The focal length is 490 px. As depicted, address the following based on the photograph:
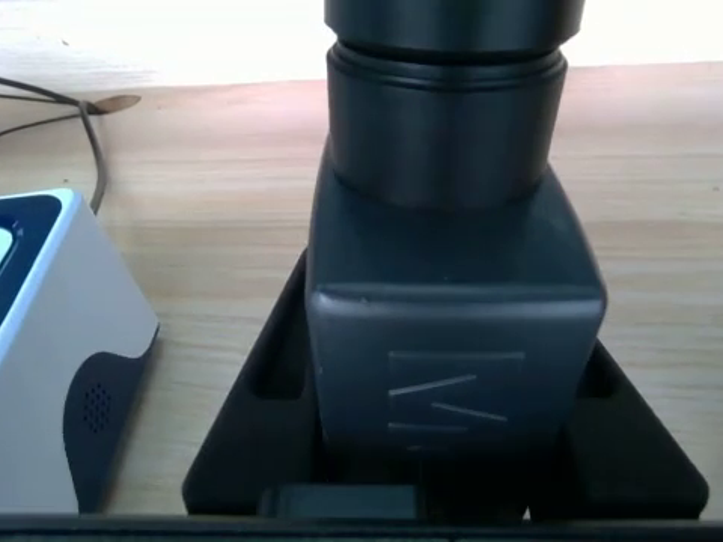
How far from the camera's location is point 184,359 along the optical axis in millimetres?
197

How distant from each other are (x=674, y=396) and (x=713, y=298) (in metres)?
0.054

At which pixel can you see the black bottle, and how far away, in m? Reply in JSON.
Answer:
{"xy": [451, 325], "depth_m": 0.058}

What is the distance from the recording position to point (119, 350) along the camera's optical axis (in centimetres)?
17.0

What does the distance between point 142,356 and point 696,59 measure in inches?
16.02

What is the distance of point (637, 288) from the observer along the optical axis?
0.193 meters

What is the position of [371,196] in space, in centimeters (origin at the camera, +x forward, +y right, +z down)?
(6.9, 0.1, -1.0)

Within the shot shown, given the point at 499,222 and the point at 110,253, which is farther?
the point at 110,253

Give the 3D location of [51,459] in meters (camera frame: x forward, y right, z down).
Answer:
(0.130, -0.079, 0.049)

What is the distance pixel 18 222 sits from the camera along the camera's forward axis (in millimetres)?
156

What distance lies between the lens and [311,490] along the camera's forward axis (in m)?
0.063

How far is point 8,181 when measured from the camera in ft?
1.146

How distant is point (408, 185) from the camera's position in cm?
6.5

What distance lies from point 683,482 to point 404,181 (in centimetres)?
5.6

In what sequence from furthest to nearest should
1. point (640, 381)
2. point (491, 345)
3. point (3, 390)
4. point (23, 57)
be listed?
point (23, 57), point (640, 381), point (3, 390), point (491, 345)

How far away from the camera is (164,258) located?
0.254m

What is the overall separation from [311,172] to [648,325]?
200 millimetres

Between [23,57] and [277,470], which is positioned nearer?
[277,470]
